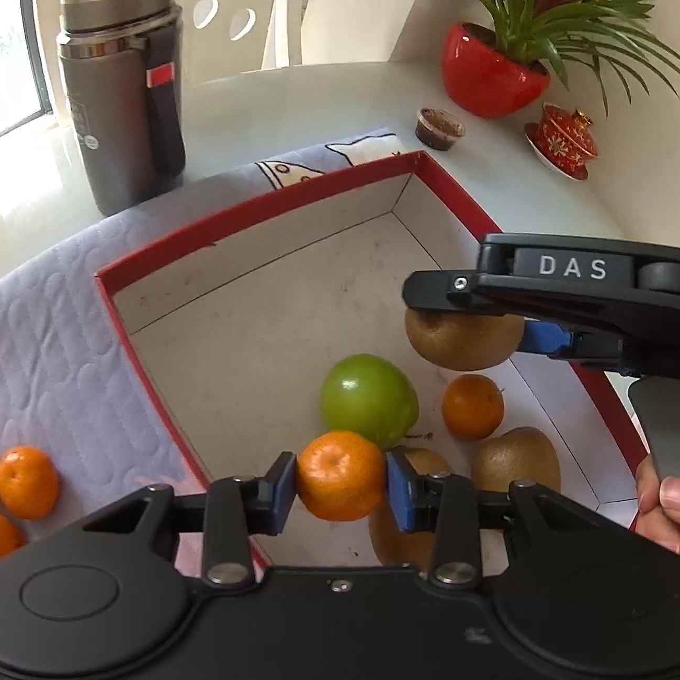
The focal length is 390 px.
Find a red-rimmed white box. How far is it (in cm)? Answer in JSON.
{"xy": [233, 315], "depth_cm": 22.5}
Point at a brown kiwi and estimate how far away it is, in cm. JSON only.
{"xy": [454, 341], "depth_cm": 16.5}
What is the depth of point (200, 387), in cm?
20.6
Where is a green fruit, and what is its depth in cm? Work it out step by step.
Position in the image: (366, 397)
Edges: (324, 382), (418, 417)
Size in pixels = √((418 - 324)² + (417 - 382)²) = 100 px
Real size ≈ 5.0 cm
Distance = focal length · real size / size in pixels = 390 · 5.0 / 100 = 19.5 cm
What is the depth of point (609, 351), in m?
0.156
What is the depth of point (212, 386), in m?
0.208
